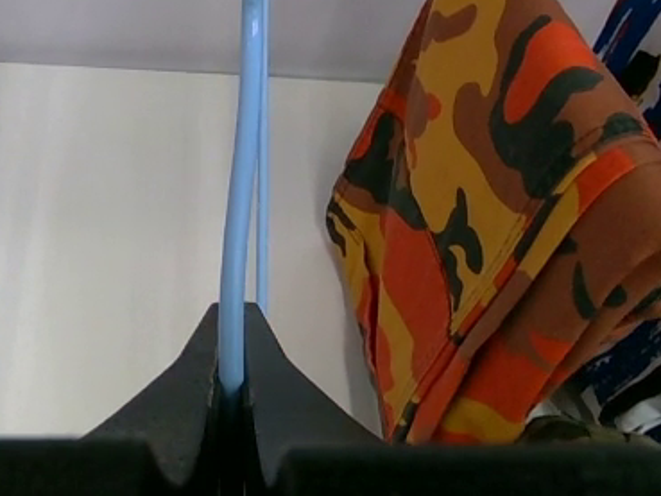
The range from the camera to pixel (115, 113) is 61.6 cm.
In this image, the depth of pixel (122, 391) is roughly 48.3 cm.
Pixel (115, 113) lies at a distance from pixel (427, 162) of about 33.6 cm.
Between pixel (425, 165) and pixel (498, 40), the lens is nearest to pixel (498, 40).
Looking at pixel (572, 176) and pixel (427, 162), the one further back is pixel (427, 162).
